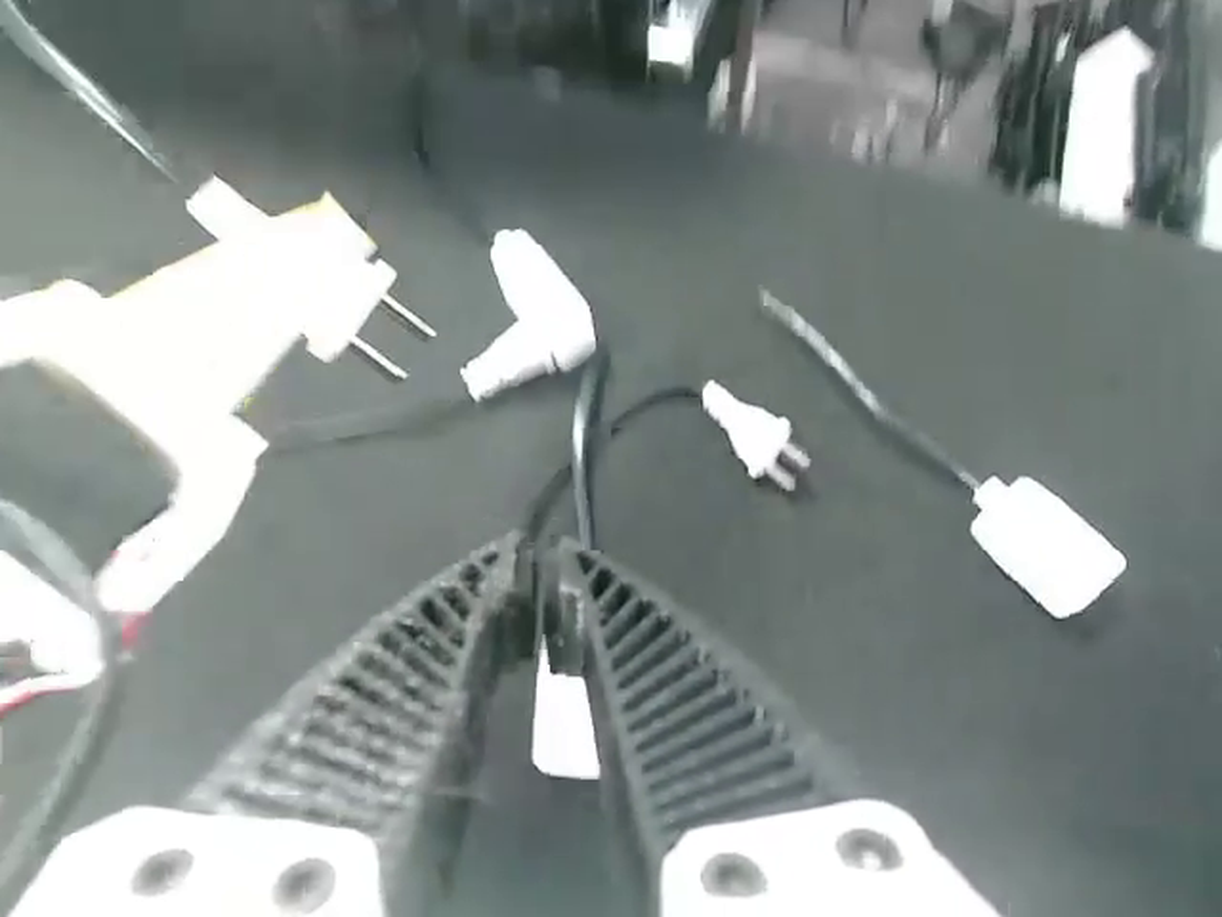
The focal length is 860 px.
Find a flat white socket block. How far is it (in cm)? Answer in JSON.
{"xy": [1039, 547], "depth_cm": 34.6}
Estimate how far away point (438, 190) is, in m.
0.425
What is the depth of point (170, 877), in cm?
7.4
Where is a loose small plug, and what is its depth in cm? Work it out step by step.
Pixel: (755, 430)
Opposite edges: (732, 394), (795, 487)
Apparent size = sqrt((795 - 732)^2 + (487 - 394)^2) = 112 px
True size: about 4.8 cm
Distance from the camera = focal length * true size / apparent size = 860 * 4.8 / 112 = 36.9 cm
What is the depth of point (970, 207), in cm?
41.4
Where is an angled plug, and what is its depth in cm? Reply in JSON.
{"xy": [533, 316], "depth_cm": 36.9}
